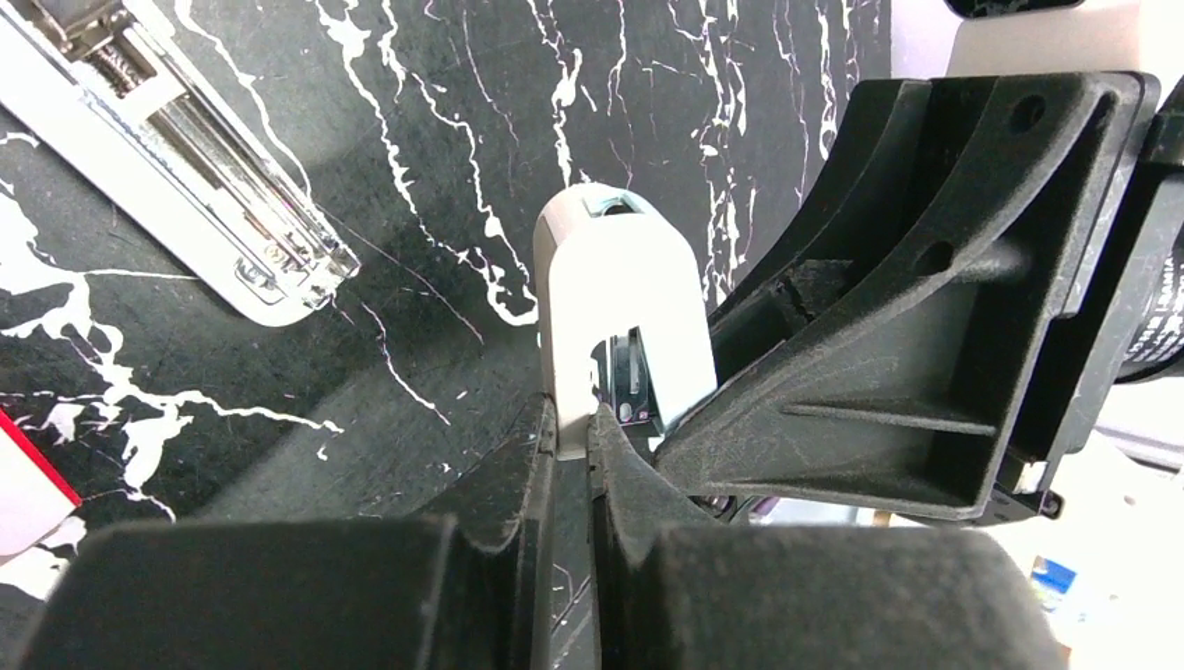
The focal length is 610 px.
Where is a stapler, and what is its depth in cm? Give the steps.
Position in the image: (182, 155)
Edges: (118, 206), (217, 92)
Size in the image = sqrt((217 - 118)^2 + (206 - 92)^2) = 151 px
True size: about 3.2 cm
Depth = focal length * true size / size in the image = 610 * 3.2 / 151 = 12.9 cm
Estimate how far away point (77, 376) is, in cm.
12.5
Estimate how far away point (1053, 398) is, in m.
0.141
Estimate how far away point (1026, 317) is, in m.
0.130
